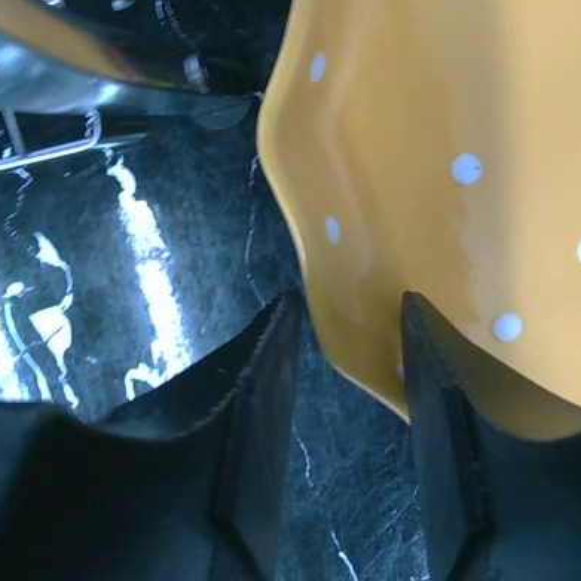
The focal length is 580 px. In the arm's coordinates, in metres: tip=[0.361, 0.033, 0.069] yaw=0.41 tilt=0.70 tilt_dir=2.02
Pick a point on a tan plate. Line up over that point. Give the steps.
Tan plate: pixel (543, 119)
Going straight down, the gripper lands at: (349, 297)
Offset right in the picture ≈ 0.057 m
Offset up in the picture ≈ 0.047 m
Picture right, in the arm's axes = (cos(yaw), sin(yaw)) = (cos(0.41), sin(0.41)) = (0.917, 0.399)
Picture up, in the arm's axes = (-sin(yaw), cos(yaw)) = (-0.399, 0.917)
Move = offset right · picture right + offset up · picture up = 0.057 · (0.917, 0.399) + 0.047 · (-0.399, 0.917) = (0.034, 0.066) m
New position = tip + move = (0.361, 0.033) + (0.034, 0.066) = (0.395, 0.099) m
Length of the move = √(0.034² + 0.066²) = 0.074 m
Lined up before moving (within 0.02 m)? 0.074 ≥ 0.02, so no
